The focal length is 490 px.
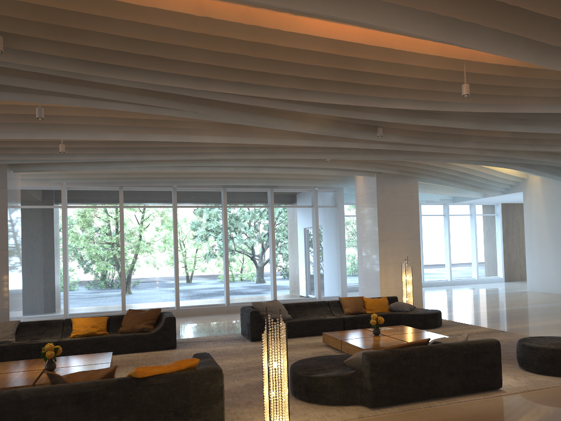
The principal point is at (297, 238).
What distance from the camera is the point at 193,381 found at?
4384 mm

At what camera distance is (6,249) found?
384 inches

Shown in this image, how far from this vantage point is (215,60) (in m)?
5.18

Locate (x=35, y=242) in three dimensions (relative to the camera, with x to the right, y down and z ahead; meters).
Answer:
(-6.63, 0.09, 12.29)

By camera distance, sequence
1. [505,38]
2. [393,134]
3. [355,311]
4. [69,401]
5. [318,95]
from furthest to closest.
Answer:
[355,311]
[393,134]
[318,95]
[505,38]
[69,401]

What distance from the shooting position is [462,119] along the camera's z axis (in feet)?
24.7

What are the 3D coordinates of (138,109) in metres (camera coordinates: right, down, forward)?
(-2.03, -1.65, 6.22)

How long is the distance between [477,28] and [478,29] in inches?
0.6

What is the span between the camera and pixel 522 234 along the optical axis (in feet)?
72.0

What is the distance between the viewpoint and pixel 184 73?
5196mm

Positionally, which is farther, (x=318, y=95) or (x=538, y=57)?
(x=318, y=95)

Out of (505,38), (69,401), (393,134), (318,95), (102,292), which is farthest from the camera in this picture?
(102,292)

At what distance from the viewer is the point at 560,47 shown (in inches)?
206

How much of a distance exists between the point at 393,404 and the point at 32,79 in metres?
5.13

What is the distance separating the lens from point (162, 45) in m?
4.94

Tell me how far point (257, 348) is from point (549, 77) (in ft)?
19.7

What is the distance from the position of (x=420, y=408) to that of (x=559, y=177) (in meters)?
12.1

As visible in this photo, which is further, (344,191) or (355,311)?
(344,191)

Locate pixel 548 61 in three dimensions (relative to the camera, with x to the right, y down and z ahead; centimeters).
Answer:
(265, -187, 513)

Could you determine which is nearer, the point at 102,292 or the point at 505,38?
the point at 505,38

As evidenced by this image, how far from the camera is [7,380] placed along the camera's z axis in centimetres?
582

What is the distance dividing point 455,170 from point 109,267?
970 cm

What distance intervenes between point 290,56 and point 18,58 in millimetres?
2688
